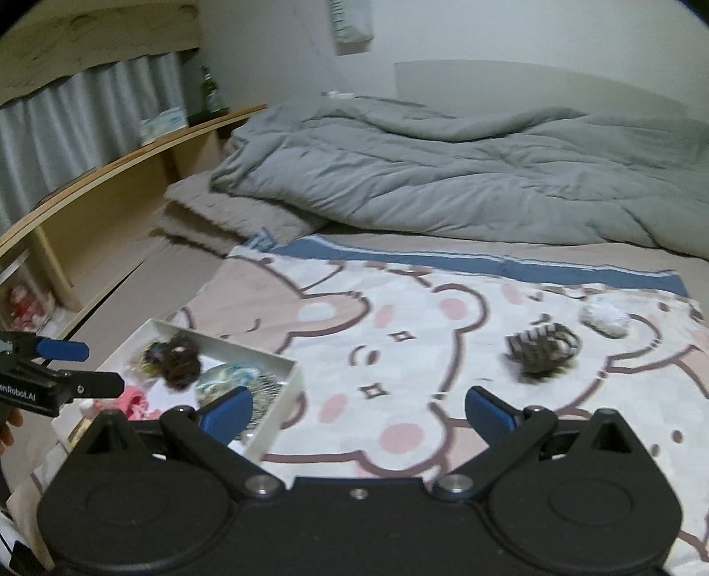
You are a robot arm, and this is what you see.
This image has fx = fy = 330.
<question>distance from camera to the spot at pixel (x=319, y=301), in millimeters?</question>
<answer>561</answer>
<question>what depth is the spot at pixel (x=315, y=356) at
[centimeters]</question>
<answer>46.5</answer>
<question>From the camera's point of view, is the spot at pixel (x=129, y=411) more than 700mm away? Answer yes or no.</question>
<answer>no</answer>
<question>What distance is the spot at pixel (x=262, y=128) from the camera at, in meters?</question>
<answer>0.828</answer>
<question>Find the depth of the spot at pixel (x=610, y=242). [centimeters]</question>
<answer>58.9</answer>
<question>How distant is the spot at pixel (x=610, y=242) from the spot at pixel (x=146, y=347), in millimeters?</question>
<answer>965</answer>
